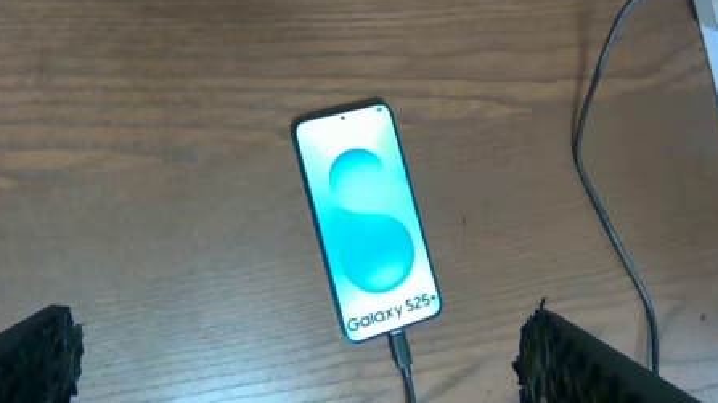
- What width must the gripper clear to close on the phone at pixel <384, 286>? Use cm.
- About 7.4 centimeters.
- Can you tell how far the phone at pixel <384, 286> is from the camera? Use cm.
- About 36.4 centimeters.
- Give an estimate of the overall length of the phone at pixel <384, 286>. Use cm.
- About 16.0 centimeters.
